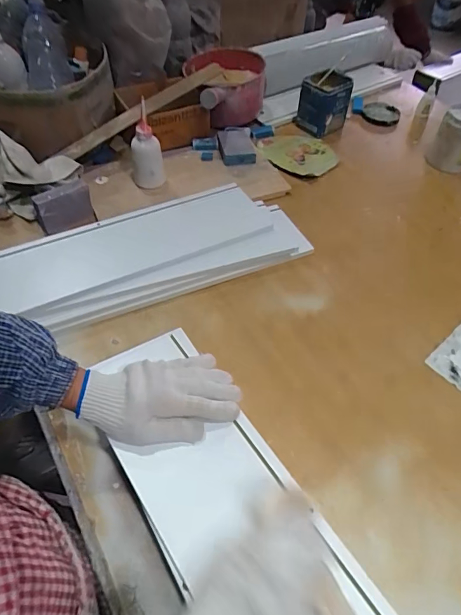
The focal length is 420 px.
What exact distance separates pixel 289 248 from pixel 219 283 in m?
0.15

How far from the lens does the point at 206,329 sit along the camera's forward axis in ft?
2.19

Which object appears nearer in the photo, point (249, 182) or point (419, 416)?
point (419, 416)

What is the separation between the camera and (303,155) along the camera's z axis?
3.292 feet

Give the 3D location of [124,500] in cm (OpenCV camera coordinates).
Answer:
(-12.6, 23.1, 49.6)

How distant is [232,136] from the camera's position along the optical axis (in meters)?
0.98

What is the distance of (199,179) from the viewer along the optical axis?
3.175 feet

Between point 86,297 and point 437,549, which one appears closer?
point 437,549

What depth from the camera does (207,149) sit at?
994 mm

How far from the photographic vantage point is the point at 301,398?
1.896 feet

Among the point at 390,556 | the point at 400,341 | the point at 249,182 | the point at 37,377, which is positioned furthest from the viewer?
the point at 249,182

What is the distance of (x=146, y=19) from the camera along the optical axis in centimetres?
94.8

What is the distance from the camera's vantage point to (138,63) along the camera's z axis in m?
1.02

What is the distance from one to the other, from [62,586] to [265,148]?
93.5 centimetres

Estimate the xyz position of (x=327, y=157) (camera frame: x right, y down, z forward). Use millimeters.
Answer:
(229, -351, 982)

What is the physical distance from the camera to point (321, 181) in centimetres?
94.1

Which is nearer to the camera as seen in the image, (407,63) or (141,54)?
(141,54)

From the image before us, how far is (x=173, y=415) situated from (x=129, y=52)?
0.91 metres

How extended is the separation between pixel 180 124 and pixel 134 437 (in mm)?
786

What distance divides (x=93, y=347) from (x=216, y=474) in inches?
11.98

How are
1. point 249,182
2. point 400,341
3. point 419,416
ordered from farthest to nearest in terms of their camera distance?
point 249,182, point 400,341, point 419,416

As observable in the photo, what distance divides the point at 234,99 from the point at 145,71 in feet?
0.73

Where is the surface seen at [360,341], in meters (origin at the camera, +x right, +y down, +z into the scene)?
(0.207, 0.054, 0.655)
